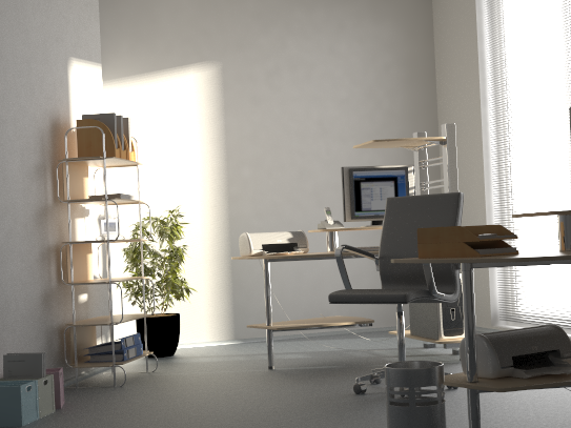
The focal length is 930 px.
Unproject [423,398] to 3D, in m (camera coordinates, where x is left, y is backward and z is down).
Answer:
(-0.50, -3.34, 0.66)

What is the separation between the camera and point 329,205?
314 inches

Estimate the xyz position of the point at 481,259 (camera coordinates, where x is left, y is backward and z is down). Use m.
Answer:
(-0.67, -3.17, 0.16)

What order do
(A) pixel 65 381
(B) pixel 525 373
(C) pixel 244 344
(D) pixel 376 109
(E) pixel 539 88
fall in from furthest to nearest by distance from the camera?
(D) pixel 376 109 > (C) pixel 244 344 > (E) pixel 539 88 > (A) pixel 65 381 > (B) pixel 525 373

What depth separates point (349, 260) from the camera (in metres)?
8.02

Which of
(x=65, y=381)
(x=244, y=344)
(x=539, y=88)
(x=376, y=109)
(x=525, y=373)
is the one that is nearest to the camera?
(x=525, y=373)

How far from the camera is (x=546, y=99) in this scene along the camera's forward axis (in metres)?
6.71

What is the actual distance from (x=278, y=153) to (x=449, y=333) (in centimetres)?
258

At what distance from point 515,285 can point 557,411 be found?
319 centimetres

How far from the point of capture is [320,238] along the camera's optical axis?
7.95 metres

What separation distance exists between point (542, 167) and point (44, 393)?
4099 mm

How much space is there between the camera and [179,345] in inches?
298

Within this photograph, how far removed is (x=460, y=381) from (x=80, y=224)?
347 cm

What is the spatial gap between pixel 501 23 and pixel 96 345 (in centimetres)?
399

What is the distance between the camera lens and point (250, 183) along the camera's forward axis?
780 centimetres

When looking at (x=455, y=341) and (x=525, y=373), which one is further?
(x=455, y=341)

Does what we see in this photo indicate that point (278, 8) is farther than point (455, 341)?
Yes

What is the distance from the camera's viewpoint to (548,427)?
3797 mm

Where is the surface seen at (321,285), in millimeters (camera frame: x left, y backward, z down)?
(-307, -7936, 610)

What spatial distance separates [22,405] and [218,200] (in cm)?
344

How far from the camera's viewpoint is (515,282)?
744cm

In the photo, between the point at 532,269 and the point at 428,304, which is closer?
the point at 428,304

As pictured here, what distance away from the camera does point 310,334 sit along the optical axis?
310 inches
